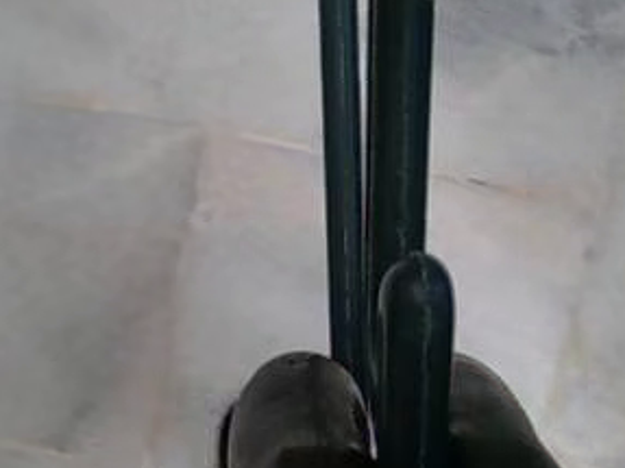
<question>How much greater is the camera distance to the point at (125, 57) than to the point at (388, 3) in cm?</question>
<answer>57.7 centimetres</answer>
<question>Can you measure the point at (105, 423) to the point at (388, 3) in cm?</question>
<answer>59.1 centimetres</answer>
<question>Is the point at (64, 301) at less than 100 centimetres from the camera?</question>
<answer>yes</answer>
